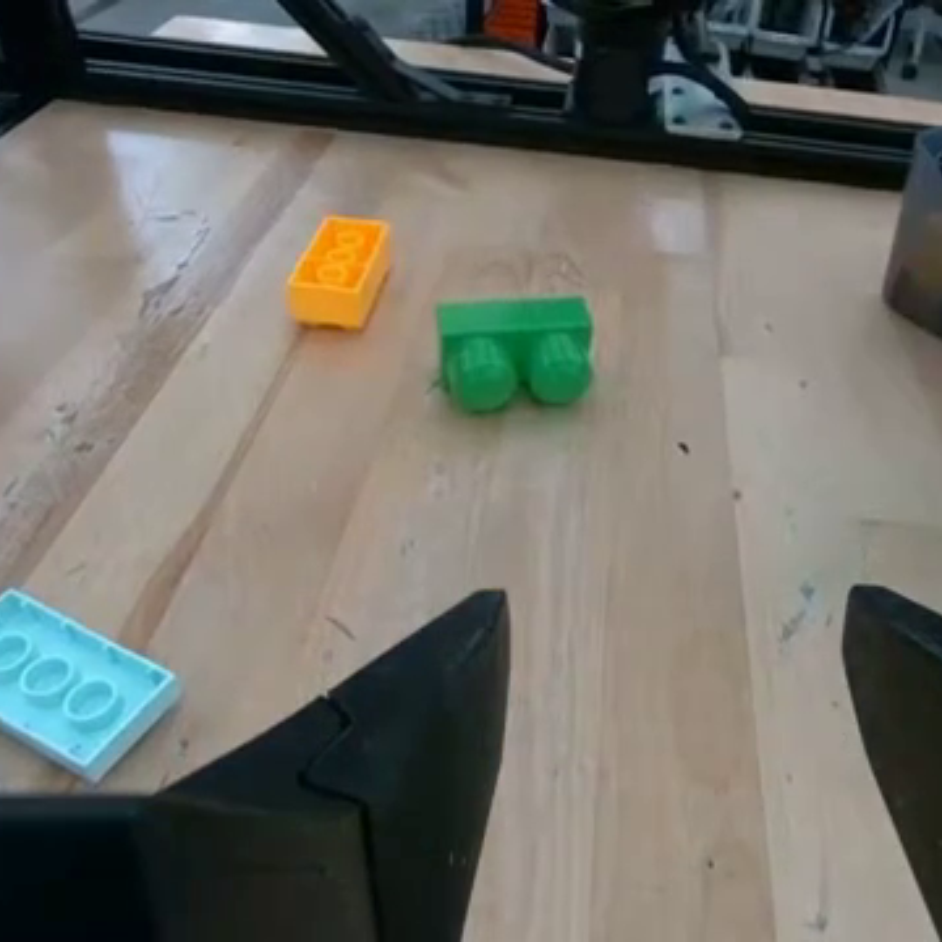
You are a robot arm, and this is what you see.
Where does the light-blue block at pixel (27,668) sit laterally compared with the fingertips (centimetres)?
My estimate is 16.8 centimeters left.

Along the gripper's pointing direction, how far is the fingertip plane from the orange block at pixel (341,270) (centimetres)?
Still 29.4 centimeters.

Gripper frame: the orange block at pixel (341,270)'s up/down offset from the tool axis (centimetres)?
Offset is 0.9 centimeters up.

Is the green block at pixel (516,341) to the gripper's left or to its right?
Hmm, left.

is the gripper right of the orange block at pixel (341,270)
Yep

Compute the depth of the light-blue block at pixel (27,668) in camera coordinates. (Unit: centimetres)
Close to 23.4 centimeters.

